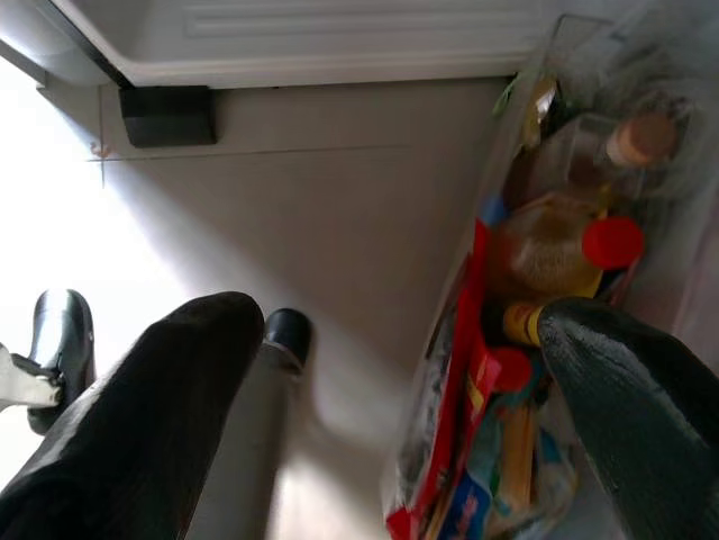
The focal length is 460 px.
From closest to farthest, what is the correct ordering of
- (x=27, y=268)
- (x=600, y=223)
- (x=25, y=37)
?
(x=600, y=223), (x=25, y=37), (x=27, y=268)

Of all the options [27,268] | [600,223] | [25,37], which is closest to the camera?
[600,223]

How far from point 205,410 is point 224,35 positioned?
571mm

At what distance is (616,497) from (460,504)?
345 mm

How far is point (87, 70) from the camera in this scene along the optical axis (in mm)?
596

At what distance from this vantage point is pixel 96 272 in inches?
24.75

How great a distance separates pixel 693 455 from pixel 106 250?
2.294 ft

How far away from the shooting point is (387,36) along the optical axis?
21.66 inches

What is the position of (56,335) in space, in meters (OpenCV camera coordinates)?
(-0.401, 0.092, 0.587)

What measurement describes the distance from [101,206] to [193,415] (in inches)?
26.14

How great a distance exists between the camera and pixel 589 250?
12.67 inches

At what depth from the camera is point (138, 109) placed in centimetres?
59.4

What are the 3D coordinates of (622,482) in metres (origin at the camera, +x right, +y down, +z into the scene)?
(0.043, 0.036, 0.075)

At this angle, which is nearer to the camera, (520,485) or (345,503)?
(520,485)

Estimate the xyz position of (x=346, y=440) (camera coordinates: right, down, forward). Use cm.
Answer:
(-2.3, 24.6, 63.5)

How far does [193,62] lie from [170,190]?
0.582ft

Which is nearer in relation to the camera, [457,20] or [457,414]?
[457,414]

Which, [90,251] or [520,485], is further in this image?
[90,251]

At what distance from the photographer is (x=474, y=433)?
13.99 inches

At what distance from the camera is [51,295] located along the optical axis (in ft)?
2.037

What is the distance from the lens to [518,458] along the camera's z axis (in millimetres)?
376

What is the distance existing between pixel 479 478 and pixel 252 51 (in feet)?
1.707

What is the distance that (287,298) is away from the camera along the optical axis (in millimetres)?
635
